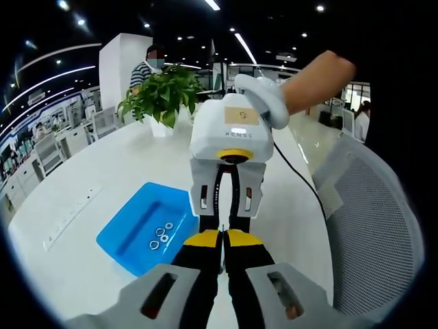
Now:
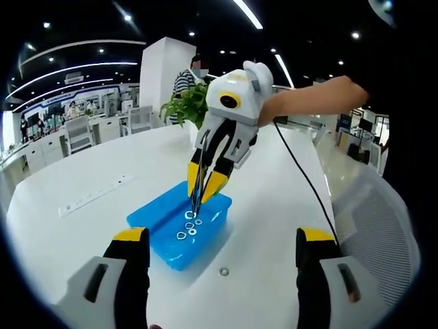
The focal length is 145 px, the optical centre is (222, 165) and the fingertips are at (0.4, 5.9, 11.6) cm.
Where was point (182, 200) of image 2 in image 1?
[149, 204]
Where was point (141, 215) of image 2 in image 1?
[110, 231]
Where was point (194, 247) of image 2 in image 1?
[167, 255]
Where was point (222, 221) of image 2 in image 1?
[193, 220]
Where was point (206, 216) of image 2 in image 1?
[176, 217]
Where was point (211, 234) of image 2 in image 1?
[183, 237]
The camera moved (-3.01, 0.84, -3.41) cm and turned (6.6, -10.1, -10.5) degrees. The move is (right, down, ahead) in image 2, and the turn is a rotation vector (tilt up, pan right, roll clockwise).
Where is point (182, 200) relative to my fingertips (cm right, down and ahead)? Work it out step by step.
Match in image 1: (149, 204)
Lens distortion: too large to triangulate
Depth by eye ~ 31.6 cm
Right of the camera ~ -9.1 cm
Down from the camera ~ 8.1 cm
Offset = (right, down, depth) - fingertips = (-9.1, 8.1, 31.6) - (0.4, 5.9, 11.6) = (-9.5, 2.2, 20.0) cm
Between the fingers? no
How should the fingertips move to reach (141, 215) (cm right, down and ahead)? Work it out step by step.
Match in image 1: (110, 231)
Lens distortion: too large to triangulate
Depth by eye ~ 22.1 cm
Right of the camera ~ -14.6 cm
Down from the camera ~ 9.1 cm
Offset = (right, down, depth) - fingertips = (-14.6, 9.1, 22.1) - (0.4, 5.9, 11.6) = (-15.0, 3.2, 10.5) cm
Between the fingers? no
